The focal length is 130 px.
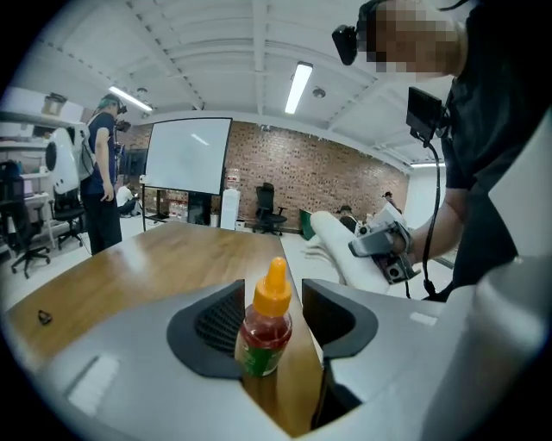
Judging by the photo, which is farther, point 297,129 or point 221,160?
point 297,129

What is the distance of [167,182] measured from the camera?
1.346 metres

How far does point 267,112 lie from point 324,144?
67.17 inches

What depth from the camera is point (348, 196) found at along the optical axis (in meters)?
3.315

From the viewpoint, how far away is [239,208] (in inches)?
123.39

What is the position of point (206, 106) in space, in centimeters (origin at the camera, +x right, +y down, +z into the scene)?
(-185.1, -300.6, 257.0)

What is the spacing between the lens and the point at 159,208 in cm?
266.2

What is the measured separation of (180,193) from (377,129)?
193.80 inches

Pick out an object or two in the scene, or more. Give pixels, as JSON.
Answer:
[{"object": "brown wooden table", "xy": [155, 257]}]

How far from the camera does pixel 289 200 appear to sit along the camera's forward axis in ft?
10.522

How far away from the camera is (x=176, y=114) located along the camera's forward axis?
99.96 inches

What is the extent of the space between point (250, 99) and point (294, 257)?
11.698 feet

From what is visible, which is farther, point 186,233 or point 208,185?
point 208,185

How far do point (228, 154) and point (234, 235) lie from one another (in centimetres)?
302.2

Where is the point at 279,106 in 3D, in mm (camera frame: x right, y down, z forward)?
(65, -2694, 2535)

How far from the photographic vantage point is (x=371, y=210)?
11.299 feet

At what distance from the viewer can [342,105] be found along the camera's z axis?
2053 mm

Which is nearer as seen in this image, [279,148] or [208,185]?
[208,185]
